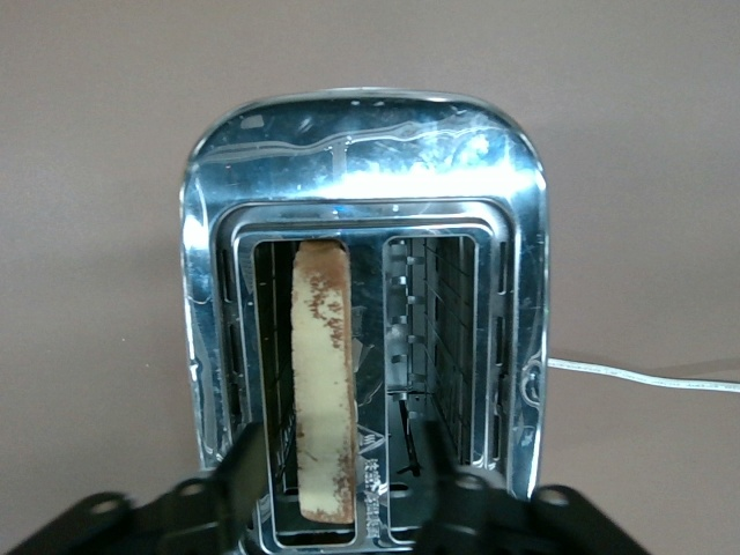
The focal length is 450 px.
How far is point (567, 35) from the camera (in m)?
0.326
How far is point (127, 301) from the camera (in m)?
0.354
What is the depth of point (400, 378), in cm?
32.0
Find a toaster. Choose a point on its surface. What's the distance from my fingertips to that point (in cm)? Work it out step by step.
Where the fingertips would meet: at (343, 442), depth ≈ 16.4 cm
Toaster: at (424, 182), depth ≈ 17.0 cm
Forward = object depth − fingertip depth = 17.0 − 16.4 = 0.6 cm
Right of the fingertips ≈ 3.1 cm
Down from the fingertips ≈ -9.7 cm
Total distance = √(forward² + right² + down²) = √(0.6² + 3.1² + (-9.7)²) = 10.2 cm
